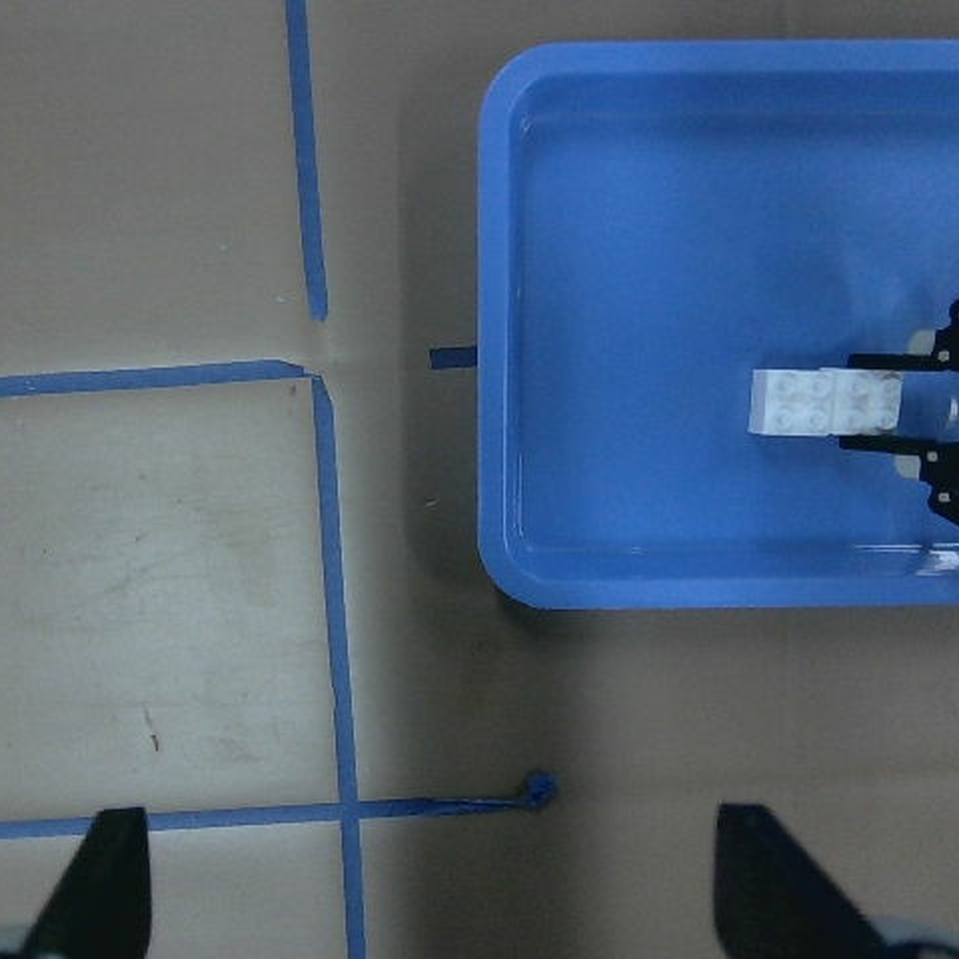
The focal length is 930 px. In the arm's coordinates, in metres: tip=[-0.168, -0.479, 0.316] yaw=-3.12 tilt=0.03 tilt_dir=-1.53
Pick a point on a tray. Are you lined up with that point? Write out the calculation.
Tray: pixel (708, 210)
Spot straight below the gripper: (394, 543)
Gap right in the image: about 0.160 m
Gap up in the image: about 0.164 m
Image right, in the arm's axes = (cos(yaw), sin(yaw)) = (cos(-3.12), sin(-3.12)) = (-1.000, -0.022)
Image up, in the arm's axes = (-sin(yaw), cos(yaw)) = (0.022, -1.000)
Move = gap right * image right + gap up * image up = 0.160 * (-1.000, -0.022) + 0.164 * (0.022, -1.000) = (-0.156, -0.168) m
Target = tip + move = (-0.168, -0.479) + (-0.156, -0.168) = (-0.324, -0.647) m
Length of the move = sqrt((-0.156)^2 + (-0.168)^2) = 0.229 m
Lined up (within 0.02 m)? 0.229 >= 0.02, so no
